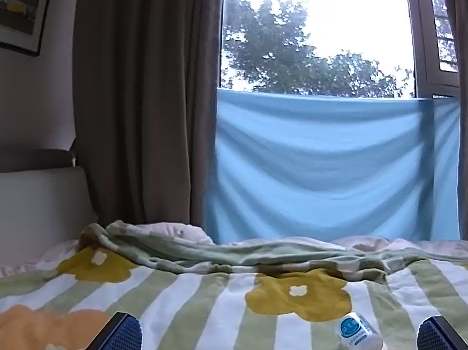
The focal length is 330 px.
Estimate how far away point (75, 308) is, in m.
0.544
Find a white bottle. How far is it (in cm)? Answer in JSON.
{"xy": [360, 337], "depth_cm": 50.6}
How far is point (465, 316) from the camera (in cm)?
59.6
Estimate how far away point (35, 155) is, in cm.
89.6
